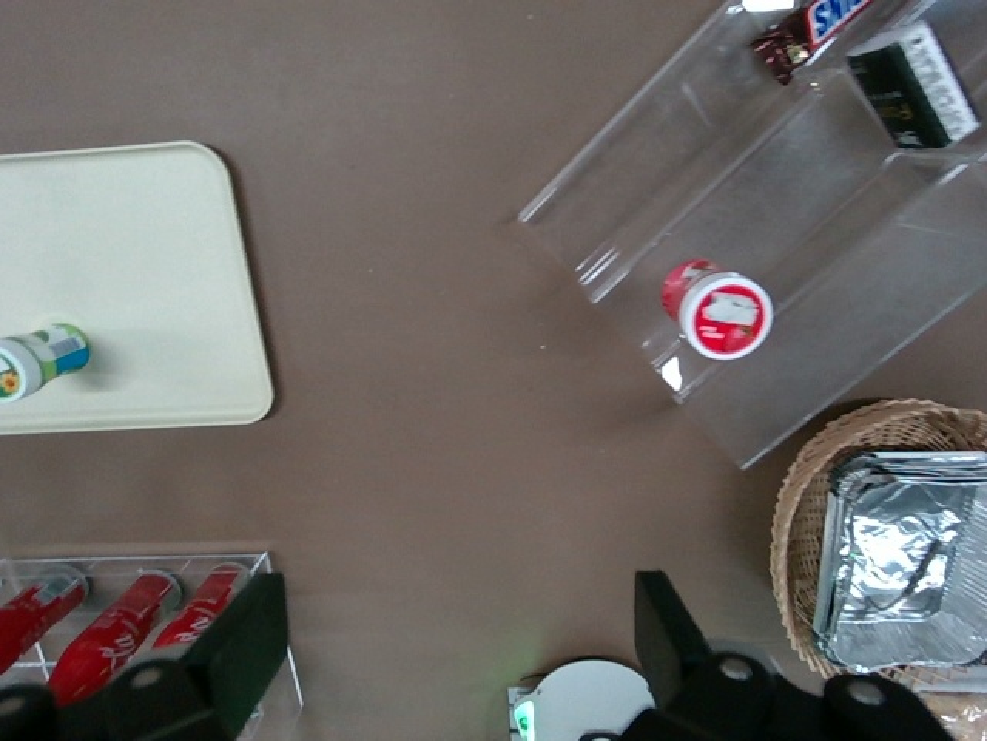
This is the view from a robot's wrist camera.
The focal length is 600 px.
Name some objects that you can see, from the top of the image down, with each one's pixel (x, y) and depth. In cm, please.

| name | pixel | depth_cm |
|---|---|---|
| black box | [906, 74] | 35.1 |
| white plastic tray | [141, 249] | 54.7 |
| red and white container | [720, 314] | 37.3 |
| white bottle with green label | [28, 363] | 51.3 |
| brown wicker basket | [904, 425] | 55.4 |
| red and white container | [51, 596] | 61.6 |
| red and white container | [94, 656] | 53.8 |
| clear acrylic tray | [281, 706] | 72.1 |

